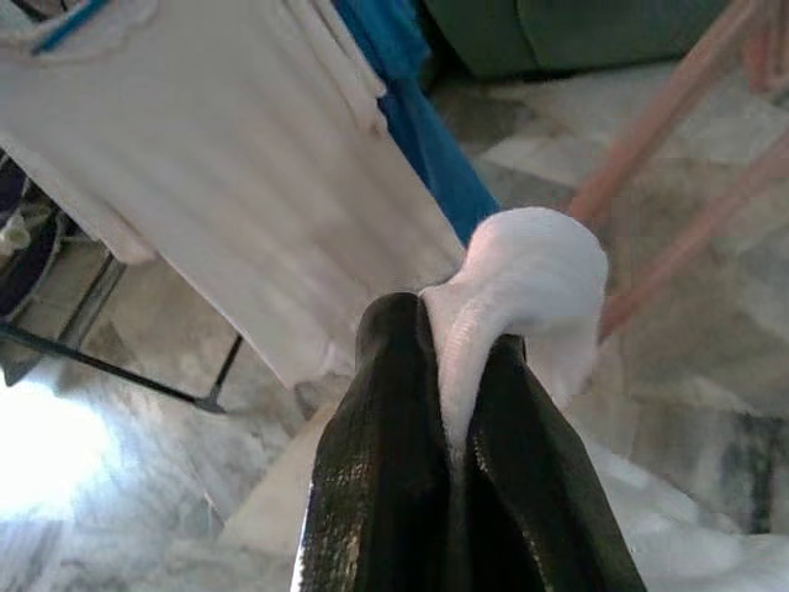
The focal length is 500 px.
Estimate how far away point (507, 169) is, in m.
1.03
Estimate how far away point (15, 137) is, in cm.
54.6
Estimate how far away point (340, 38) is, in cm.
58.9
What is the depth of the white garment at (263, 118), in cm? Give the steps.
Real size ≈ 41.8 cm
Edges: (119, 258), (349, 35)
Apparent size = √((349 - 119)² + (258 - 35)²) = 320 px
Depth = focal length × real size / apparent size = 500 × 41.8 / 320 = 65.3 cm
